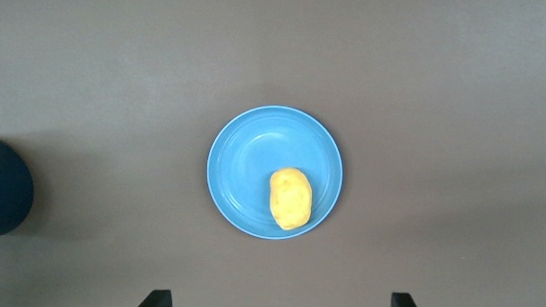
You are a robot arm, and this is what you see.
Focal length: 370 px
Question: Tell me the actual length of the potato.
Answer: About 0.09 m.

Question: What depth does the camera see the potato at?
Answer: About 0.52 m.

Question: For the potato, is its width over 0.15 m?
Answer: No.

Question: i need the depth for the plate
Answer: About 0.56 m.

